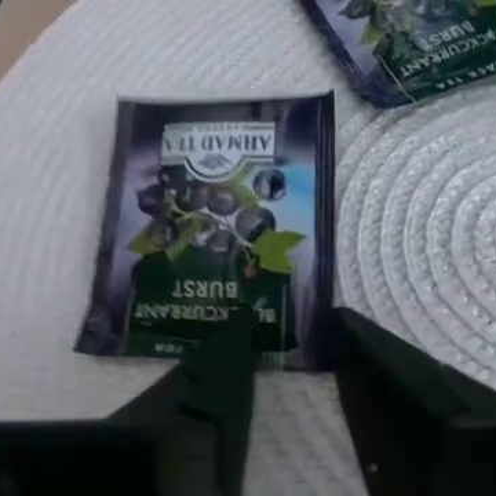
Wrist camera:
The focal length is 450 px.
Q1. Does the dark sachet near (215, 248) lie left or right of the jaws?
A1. Left

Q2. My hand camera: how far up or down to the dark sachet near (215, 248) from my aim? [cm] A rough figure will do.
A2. Up by 2 centimetres

